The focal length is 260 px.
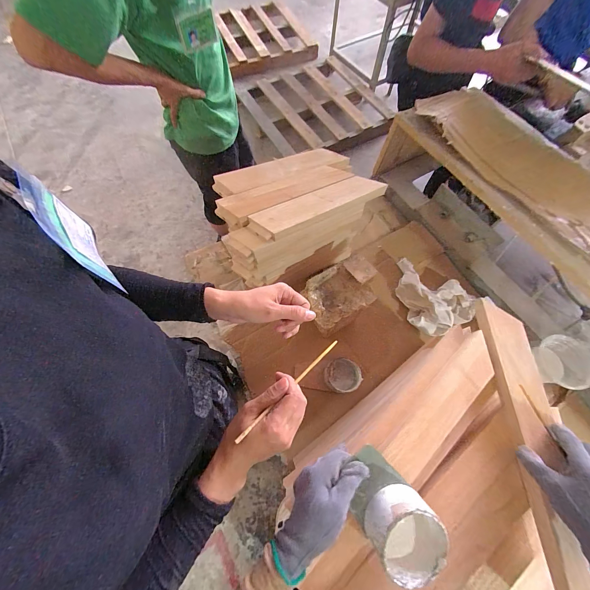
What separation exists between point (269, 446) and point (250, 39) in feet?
9.298

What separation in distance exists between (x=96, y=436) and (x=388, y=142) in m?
0.901

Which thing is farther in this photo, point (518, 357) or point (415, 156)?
point (415, 156)

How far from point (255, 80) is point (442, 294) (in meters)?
2.019

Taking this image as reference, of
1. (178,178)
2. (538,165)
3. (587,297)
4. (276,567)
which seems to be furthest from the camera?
(178,178)

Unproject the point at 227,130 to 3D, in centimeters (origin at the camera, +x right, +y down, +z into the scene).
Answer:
(-21.5, -52.5, 83.4)

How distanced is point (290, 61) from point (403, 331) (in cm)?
206.2

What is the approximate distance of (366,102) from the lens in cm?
175.7

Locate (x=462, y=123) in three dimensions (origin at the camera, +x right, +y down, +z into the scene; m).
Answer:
(0.395, -0.405, 0.617)

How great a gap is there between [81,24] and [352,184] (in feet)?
2.330

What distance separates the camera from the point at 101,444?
187 millimetres

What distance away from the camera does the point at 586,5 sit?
0.697 meters

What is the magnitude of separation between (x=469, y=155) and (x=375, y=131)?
1.224 metres

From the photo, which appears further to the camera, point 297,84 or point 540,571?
point 297,84

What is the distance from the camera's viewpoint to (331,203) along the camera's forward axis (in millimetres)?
530

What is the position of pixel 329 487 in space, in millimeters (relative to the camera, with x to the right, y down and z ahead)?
(41, 228, 311)

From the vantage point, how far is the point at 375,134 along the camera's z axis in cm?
163.2

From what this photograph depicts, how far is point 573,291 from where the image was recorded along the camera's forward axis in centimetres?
54.4

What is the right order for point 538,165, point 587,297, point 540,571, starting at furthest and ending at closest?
point 538,165 → point 587,297 → point 540,571

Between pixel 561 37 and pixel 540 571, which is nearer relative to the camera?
pixel 540 571

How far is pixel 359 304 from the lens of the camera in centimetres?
59.1

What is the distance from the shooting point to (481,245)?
728mm

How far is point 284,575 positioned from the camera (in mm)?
272
